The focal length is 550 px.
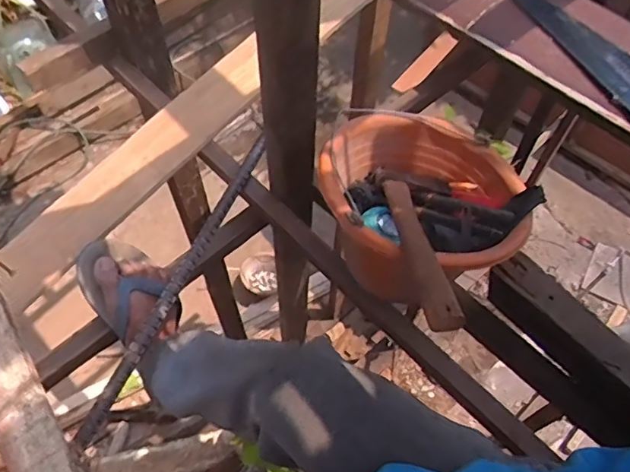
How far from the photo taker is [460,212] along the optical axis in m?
0.672

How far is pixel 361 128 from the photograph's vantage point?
0.729 meters

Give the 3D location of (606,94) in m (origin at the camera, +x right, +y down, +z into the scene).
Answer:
(0.437, -0.210, 0.825)

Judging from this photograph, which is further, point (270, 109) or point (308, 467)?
point (270, 109)

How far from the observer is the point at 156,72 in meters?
1.007

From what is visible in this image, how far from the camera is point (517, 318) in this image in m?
0.697

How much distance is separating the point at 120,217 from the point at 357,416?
0.548 m

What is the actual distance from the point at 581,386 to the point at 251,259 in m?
2.307

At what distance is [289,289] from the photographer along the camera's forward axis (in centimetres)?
112.0

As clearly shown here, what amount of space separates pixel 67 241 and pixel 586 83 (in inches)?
31.82

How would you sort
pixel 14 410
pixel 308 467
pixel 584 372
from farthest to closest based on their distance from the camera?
pixel 584 372
pixel 14 410
pixel 308 467

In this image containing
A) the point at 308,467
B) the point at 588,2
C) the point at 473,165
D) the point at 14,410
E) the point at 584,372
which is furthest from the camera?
the point at 588,2

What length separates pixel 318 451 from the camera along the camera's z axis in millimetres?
448

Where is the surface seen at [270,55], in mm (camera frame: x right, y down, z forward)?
(-48, -194, 618)

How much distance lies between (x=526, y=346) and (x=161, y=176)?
0.576m

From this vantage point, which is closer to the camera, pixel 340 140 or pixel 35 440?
pixel 35 440

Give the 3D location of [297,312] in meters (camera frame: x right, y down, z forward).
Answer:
(-0.036, 0.164, 1.178)

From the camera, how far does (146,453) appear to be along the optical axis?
220.0 centimetres

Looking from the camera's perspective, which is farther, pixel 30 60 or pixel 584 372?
pixel 30 60

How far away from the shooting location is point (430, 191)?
735 mm

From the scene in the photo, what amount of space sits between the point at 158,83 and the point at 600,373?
33.83 inches

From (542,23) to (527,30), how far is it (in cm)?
3.0

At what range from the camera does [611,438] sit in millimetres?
648
